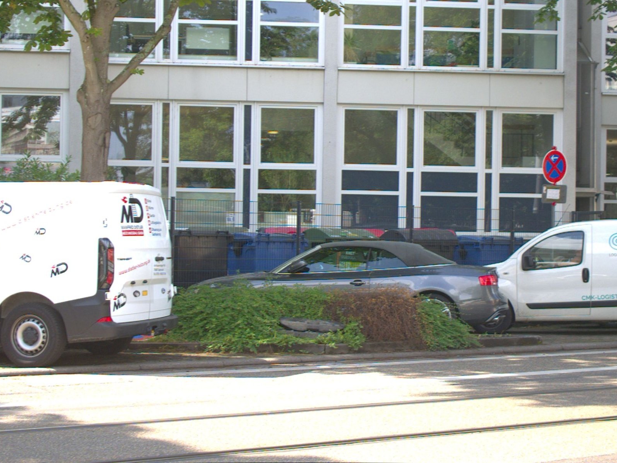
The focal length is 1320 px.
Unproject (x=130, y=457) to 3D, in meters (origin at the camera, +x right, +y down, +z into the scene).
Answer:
(-1.05, 1.33, 7.80)

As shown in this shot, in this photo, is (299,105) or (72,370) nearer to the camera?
(72,370)

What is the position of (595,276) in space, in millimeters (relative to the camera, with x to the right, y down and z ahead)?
(4189, 655, 19352)

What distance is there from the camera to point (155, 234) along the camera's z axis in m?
14.1

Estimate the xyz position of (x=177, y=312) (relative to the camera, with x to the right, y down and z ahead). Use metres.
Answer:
(-1.45, 0.90, 14.66)

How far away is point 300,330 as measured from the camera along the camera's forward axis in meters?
15.6

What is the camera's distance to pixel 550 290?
19.5m

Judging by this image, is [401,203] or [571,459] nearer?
[571,459]

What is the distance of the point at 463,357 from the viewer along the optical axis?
15.1 meters

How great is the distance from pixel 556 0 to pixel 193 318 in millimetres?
16771

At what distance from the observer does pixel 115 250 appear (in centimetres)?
1339

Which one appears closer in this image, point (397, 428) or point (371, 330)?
point (397, 428)

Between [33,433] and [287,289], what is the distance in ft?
26.4

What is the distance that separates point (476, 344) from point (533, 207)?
558 inches

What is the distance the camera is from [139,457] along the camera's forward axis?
308 inches

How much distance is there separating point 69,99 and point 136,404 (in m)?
21.2

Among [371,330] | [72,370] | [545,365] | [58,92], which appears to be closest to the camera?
[72,370]

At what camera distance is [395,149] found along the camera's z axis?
34.1 meters

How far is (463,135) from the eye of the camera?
105ft

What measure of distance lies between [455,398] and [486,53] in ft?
66.8

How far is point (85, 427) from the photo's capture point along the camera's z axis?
29.7 feet

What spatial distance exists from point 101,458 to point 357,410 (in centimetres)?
268

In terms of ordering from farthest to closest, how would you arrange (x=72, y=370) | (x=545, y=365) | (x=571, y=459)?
1. (x=545, y=365)
2. (x=72, y=370)
3. (x=571, y=459)
